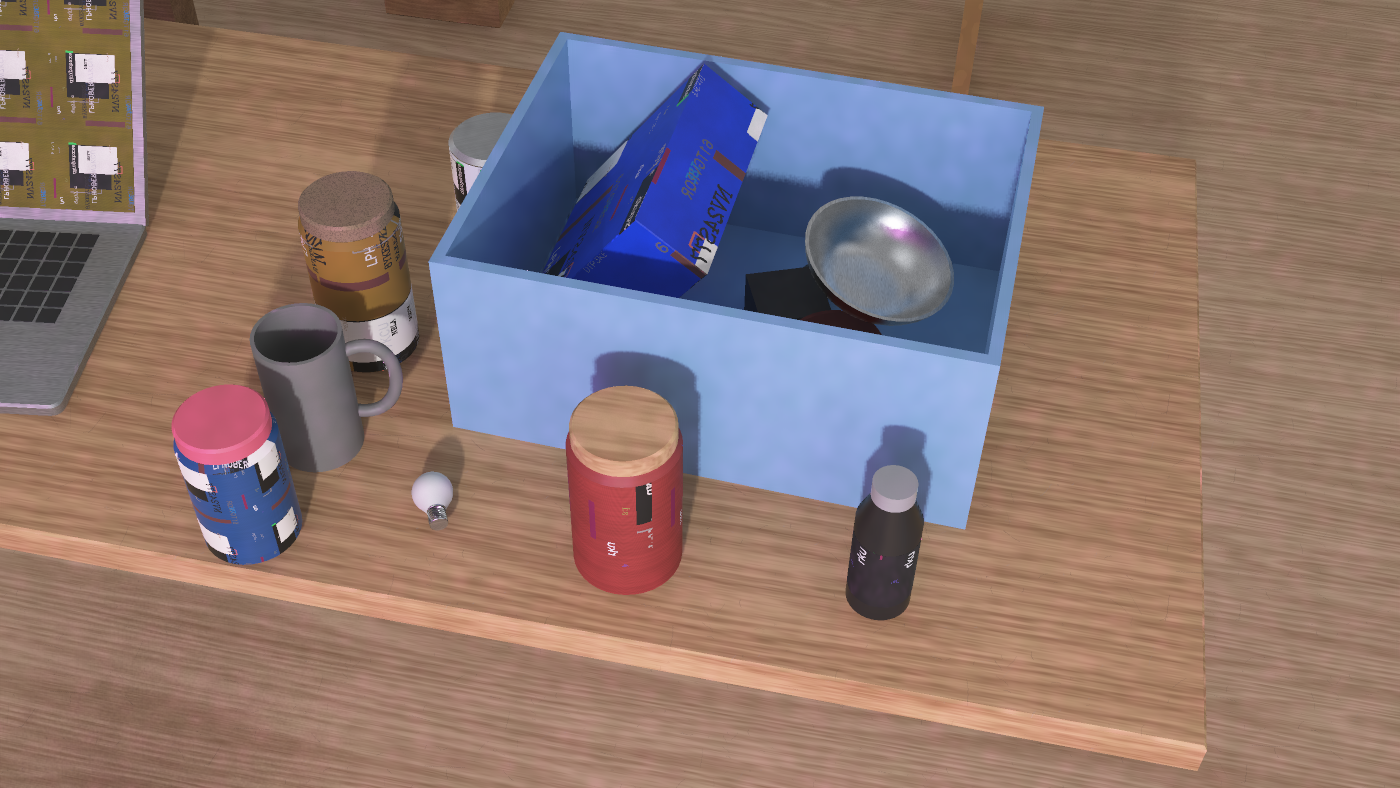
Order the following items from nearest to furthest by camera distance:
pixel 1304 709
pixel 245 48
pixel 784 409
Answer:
1. pixel 784 409
2. pixel 245 48
3. pixel 1304 709

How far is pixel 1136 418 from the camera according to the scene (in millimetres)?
1224

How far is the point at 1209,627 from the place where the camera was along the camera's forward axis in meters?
1.996

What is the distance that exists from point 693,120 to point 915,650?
437 mm

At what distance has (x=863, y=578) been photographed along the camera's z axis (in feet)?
3.476

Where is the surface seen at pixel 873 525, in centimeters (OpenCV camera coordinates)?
(11.5, 8.7, 102.4)

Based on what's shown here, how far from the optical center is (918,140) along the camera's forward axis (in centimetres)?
126.5

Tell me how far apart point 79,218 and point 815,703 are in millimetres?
1030

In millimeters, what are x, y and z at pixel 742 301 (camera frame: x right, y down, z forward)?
(36, -78, 1308)

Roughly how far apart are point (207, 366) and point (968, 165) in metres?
0.639

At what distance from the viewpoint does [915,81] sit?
2835 mm

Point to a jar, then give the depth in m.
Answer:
[236, 474], 1.038 m

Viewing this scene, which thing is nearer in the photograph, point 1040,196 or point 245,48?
point 1040,196

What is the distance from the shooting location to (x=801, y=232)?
4.474 feet

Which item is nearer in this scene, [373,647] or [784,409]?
[784,409]

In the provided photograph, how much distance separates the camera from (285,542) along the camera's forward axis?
110.9 centimetres

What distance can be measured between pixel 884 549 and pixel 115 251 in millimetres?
727

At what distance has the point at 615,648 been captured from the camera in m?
1.079

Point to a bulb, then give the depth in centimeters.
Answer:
[433,497], 112.6 centimeters
